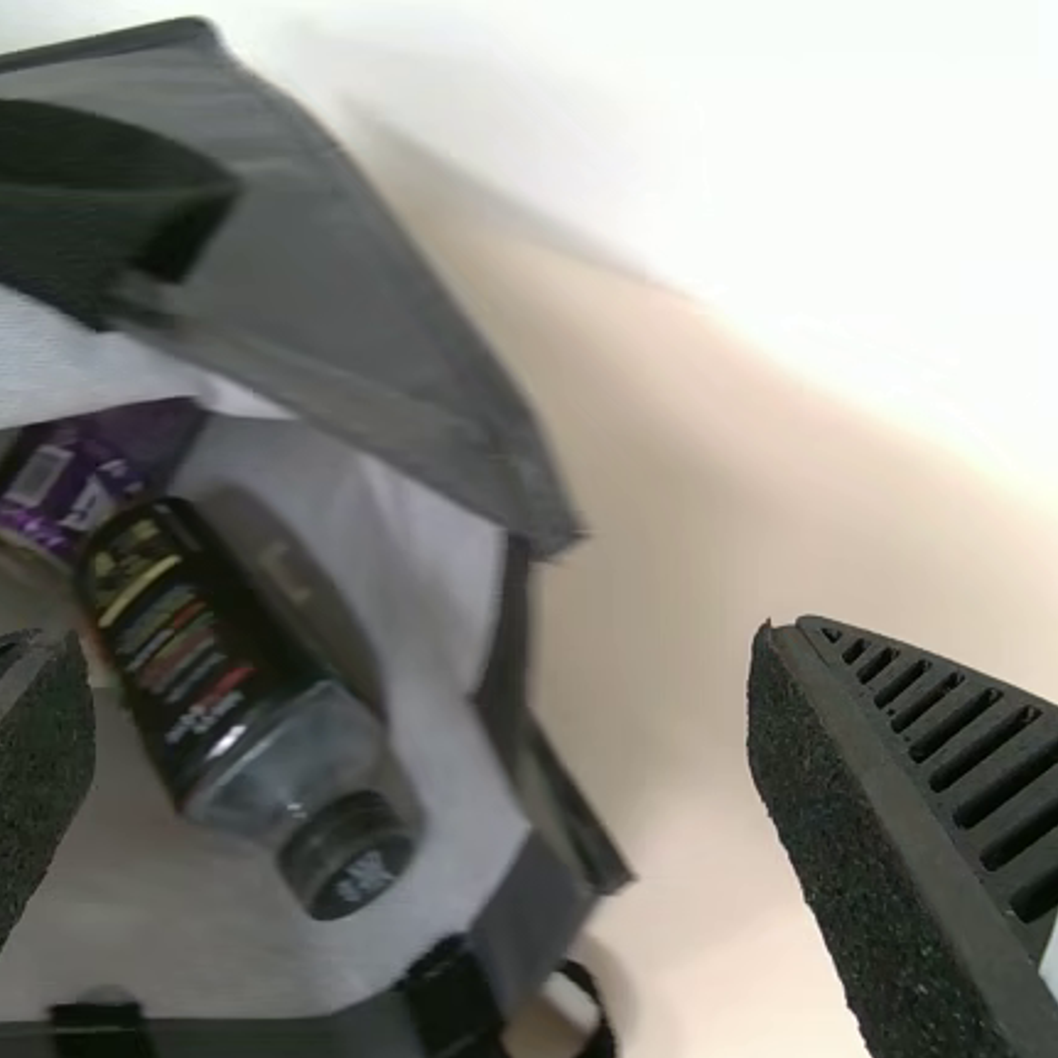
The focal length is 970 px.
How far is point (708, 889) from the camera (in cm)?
31.7
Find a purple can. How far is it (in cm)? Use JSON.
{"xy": [77, 467], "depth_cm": 36.6}
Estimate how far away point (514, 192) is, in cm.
46.5
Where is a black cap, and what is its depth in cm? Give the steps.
Location: (349, 853)
Edge pixels: (294, 894), (398, 816)
Size in pixels = sqrt((398 - 294)^2 + (894 - 816)^2) = 130 px
Actual size ≈ 3.7 cm
Distance = focal length * actual size / size in pixels = 970 * 3.7 / 130 = 27.6 cm
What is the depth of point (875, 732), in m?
0.09
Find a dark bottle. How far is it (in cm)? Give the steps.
Location: (268, 754)
Edge pixels: (163, 777), (311, 648)
Size in pixels = sqrt((311 - 163)^2 + (777 - 648)^2) = 196 px
Actual size ≈ 5.9 cm
Distance = focal length * actual size / size in pixels = 970 * 5.9 / 196 = 29.2 cm
